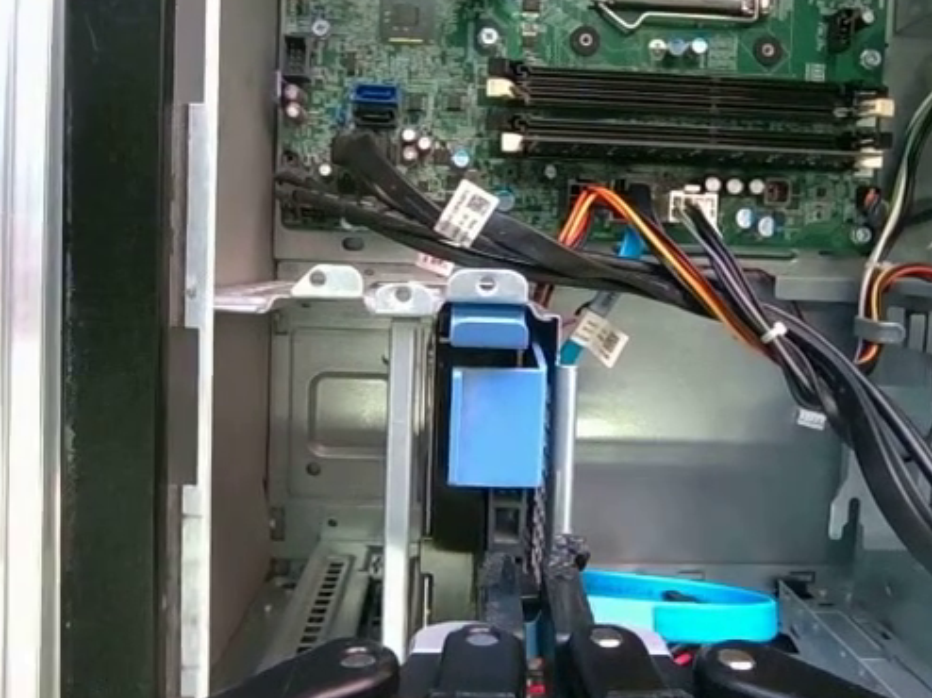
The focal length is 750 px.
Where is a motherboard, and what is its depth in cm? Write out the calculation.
Pixel: (549, 12)
Edge pixels: (281, 33), (884, 43)
Size in pixels = √((884 − 281)² + (43 − 33)²) = 603 px
Actual size ≈ 24.6 cm
Depth = focal length × actual size ÷ size in pixels = 750 × 24.6 ÷ 603 = 30.6 cm
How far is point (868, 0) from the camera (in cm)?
30.5
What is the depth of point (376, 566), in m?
0.303
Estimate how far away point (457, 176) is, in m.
0.299
